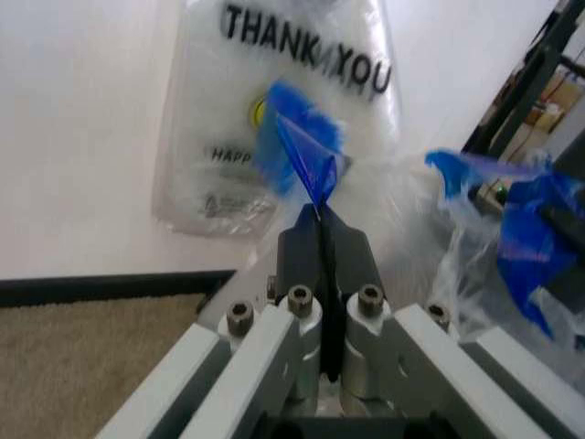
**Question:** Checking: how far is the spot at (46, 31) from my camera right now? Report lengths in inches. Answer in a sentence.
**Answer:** The distance from the camera to the spot at (46, 31) is 13 in.

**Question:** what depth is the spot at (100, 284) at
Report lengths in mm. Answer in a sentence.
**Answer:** The spot at (100, 284) is at a depth of 543 mm.

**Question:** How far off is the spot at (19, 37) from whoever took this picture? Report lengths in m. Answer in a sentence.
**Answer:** The camera sees the spot at (19, 37) at a depth of 0.32 m.

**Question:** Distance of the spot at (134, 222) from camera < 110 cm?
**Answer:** yep

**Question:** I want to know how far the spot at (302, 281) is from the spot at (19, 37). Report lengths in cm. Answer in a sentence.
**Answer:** The vector from the spot at (302, 281) to the spot at (19, 37) has a length of 41 cm.

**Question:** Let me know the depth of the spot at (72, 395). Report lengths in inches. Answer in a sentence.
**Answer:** From the viewpoint of this photo, the spot at (72, 395) is 19 in away.

